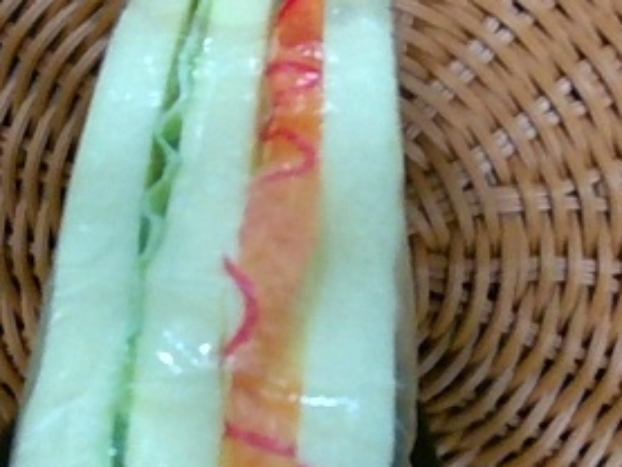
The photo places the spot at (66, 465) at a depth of 0.113m.
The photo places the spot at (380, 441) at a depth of 0.113m.
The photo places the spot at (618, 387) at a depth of 0.182m.
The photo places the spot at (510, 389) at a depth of 0.185m.
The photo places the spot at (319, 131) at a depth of 0.129m.
